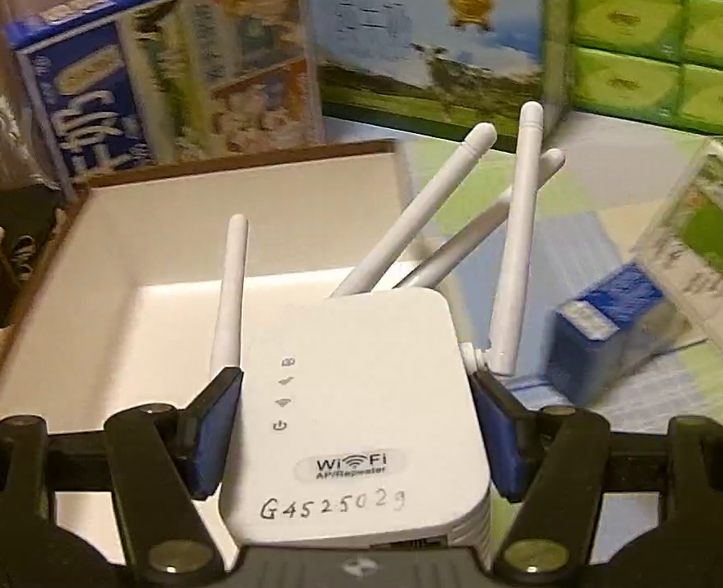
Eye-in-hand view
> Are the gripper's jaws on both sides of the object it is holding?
Yes, on both sides
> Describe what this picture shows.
A black gripper holds a white WiFi repeater with several antennas above an open box, with colourful cartons around it on a patterned cloth.
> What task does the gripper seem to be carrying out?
Moving a device over an open box
> At what distance from the camera does the spot at (635, 64) appear, in centimeters? Leave out the unit.
59.2
> From where the camera is, is the open white-lined box at (114, 278) the more distant one compared to the white Wi-Fi repeater at (354, 410)?
Yes.
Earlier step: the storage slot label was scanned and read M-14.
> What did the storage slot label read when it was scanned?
The storage slot label read M-14.
